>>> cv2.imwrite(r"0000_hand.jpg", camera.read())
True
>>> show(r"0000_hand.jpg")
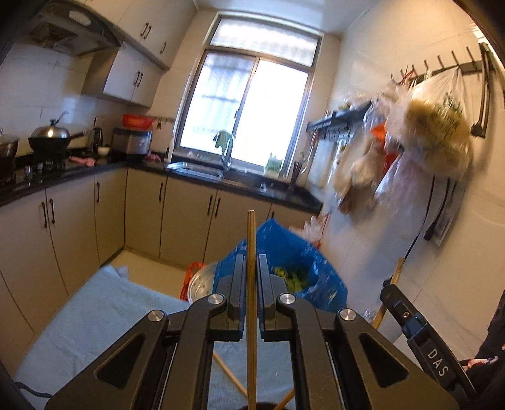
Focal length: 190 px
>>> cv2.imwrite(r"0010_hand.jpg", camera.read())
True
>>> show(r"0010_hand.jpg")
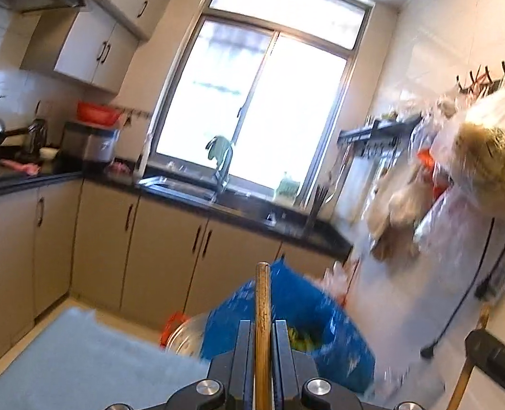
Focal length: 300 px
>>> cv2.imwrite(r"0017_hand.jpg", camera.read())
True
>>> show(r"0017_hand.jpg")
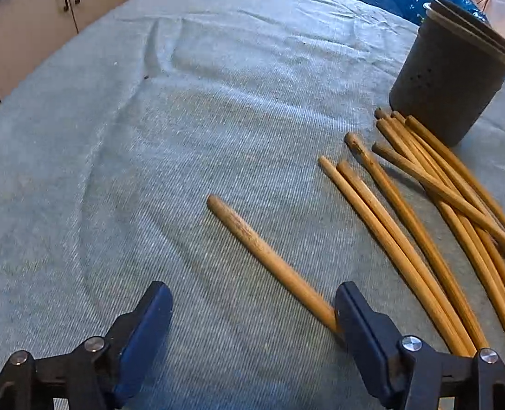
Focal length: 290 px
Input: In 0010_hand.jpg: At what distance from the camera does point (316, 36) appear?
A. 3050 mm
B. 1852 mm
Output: B.
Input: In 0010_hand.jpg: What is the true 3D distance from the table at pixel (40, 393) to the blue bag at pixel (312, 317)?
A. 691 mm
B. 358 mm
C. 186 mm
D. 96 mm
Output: A.
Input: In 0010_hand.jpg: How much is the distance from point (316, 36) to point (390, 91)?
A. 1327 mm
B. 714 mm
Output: B.
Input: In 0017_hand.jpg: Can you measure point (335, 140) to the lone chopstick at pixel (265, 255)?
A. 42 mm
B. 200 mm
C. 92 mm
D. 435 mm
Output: C.
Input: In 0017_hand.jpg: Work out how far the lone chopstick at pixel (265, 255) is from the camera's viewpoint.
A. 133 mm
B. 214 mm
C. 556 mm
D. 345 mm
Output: A.
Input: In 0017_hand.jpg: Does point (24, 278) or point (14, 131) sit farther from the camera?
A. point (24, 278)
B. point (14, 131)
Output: B.
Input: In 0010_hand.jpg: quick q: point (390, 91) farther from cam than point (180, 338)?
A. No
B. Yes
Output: B.
